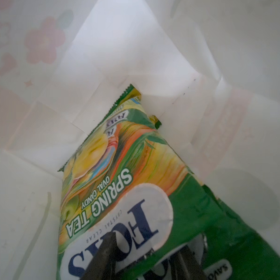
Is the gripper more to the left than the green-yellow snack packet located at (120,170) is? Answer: No.
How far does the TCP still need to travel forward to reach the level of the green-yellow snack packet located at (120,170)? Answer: About 3.7 centimetres, forward only.
